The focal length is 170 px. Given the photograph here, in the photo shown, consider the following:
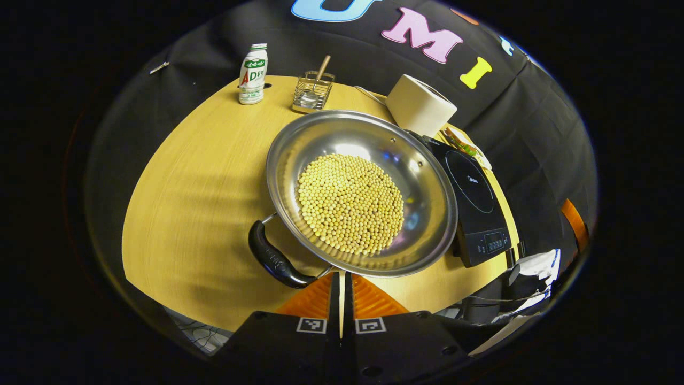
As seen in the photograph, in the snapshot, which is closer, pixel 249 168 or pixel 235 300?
pixel 235 300

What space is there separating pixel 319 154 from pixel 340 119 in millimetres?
73

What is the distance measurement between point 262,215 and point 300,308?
15.8 centimetres

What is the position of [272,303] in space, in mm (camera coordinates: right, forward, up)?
(-86, 150, -142)

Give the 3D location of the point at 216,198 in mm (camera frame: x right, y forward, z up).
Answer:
(-180, 192, -3)

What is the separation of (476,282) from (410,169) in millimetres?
337

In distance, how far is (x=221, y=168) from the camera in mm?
216

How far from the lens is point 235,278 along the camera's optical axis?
0.150 m

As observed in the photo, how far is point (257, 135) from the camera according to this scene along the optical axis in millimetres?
277

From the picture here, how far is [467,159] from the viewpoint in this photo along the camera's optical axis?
40.3 cm

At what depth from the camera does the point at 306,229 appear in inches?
7.79

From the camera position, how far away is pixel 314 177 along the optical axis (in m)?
0.243

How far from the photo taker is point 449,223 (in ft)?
0.706

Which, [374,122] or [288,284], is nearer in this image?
[288,284]

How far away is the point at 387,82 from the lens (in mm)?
614

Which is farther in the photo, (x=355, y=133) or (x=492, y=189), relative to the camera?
(x=492, y=189)

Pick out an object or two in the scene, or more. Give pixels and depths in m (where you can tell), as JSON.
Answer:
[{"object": "wire basket", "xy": [314, 92]}, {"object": "black induction cooktop", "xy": [476, 198], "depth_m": 0.312}, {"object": "white bottle", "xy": [252, 74]}, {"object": "steel pot", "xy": [363, 192], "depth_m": 0.260}, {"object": "wooden table", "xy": [203, 176], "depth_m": 0.196}]

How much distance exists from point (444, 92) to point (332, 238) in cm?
97.0
